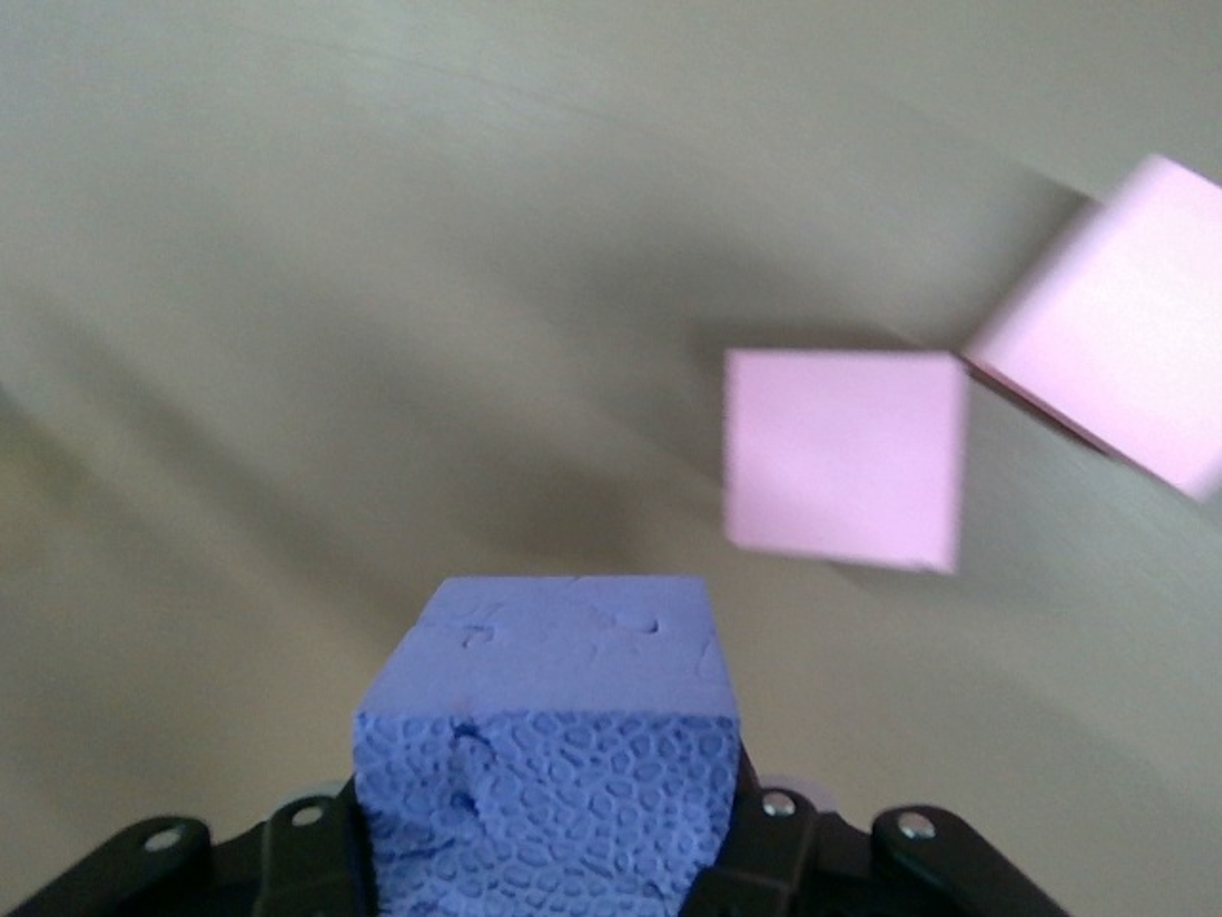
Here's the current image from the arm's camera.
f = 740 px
(1) Switching this landscape shot to portrait by rotating it 90 degrees to the left, is the blue-purple block at x=545, y=736 above or below the purple block at x=842, y=440?
Solution: Below.
(2) Going sideways from the left border of the picture to the purple block at x=842, y=440, would the path cross the blue-purple block at x=545, y=736's horizontal position?
Solution: Yes.
(3) If the blue-purple block at x=545, y=736 were put where the purple block at x=842, y=440 is and the purple block at x=842, y=440 where the blue-purple block at x=545, y=736 is, would the purple block at x=842, y=440 be moving away from the camera?
Solution: No.
